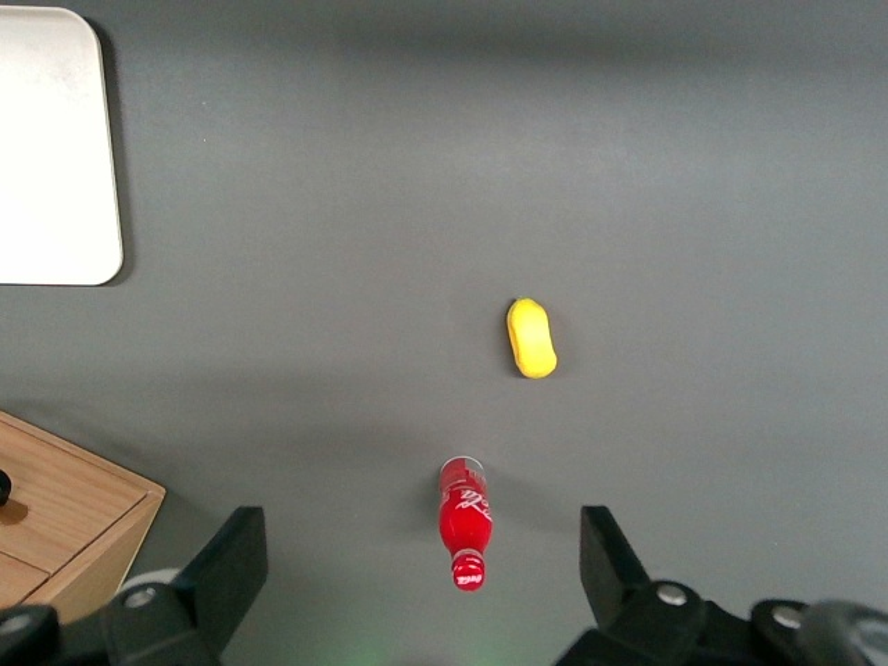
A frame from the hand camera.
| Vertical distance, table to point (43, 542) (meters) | 0.148 |
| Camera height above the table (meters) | 0.587 |
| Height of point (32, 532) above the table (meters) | 0.142 |
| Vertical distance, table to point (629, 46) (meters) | 0.000 |
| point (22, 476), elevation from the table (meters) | 0.085 |
